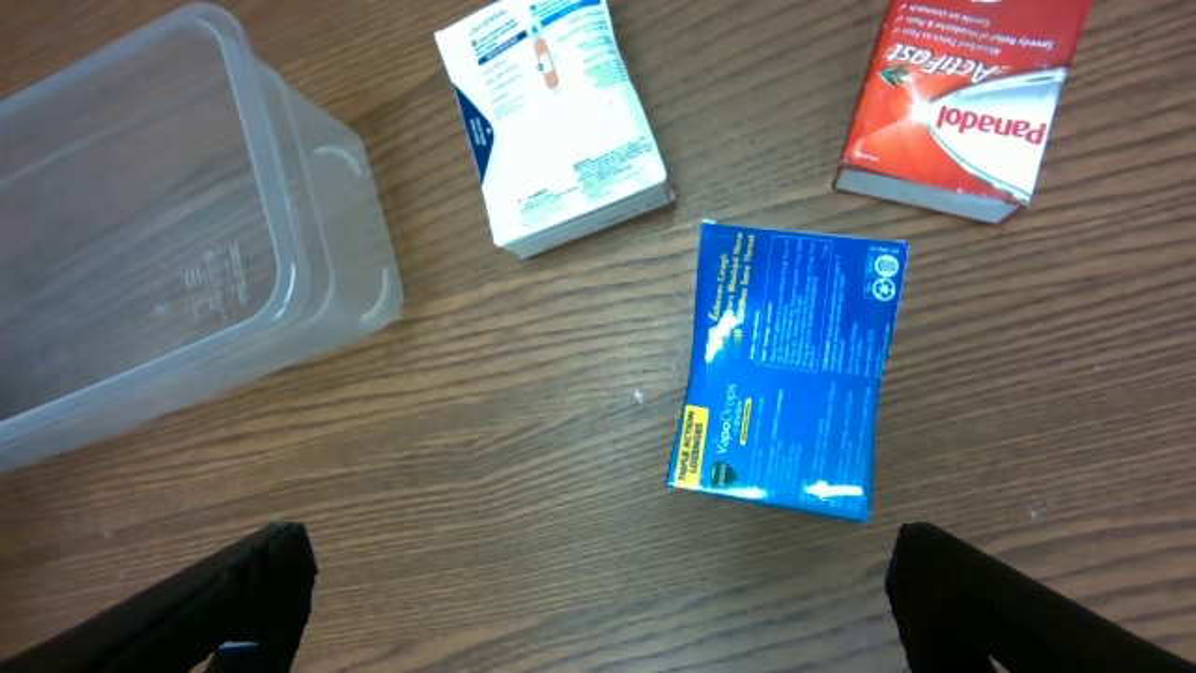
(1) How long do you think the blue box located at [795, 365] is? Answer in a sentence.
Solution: At its longest, the blue box located at [795, 365] measures roughly 110 millimeters.
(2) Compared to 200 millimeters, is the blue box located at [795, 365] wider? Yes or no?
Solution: No.
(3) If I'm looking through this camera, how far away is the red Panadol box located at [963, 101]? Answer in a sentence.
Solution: The camera sees the red Panadol box located at [963, 101] at a depth of 233 millimeters.
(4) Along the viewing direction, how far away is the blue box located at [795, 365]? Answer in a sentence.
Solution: The blue box located at [795, 365] has a depth from the camera of 238 millimeters.
